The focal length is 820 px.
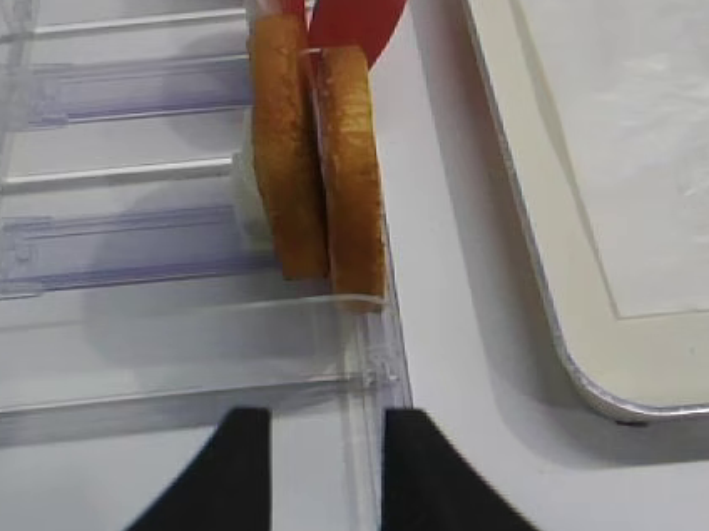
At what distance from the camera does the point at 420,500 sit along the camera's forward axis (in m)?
0.09

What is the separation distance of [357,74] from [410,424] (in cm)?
17.4

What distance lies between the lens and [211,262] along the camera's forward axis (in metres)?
0.34

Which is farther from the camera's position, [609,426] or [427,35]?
[427,35]

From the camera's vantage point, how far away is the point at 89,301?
33.5 cm

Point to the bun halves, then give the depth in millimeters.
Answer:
(323, 147), 258 millimeters

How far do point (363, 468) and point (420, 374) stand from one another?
0.04m

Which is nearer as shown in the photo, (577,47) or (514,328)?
(514,328)

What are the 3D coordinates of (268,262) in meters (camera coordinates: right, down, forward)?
(-0.036, -0.001, 0.345)

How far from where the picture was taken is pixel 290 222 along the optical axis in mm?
279

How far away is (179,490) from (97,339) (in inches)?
9.78

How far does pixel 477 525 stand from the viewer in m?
0.08

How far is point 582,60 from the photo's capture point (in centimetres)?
40.8

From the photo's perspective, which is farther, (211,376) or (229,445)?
(211,376)

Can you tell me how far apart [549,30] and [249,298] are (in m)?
0.21

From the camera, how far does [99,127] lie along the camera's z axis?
0.39 metres

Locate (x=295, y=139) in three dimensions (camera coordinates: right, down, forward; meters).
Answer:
(-0.019, -0.040, 0.260)

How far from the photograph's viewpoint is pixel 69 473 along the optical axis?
0.957ft
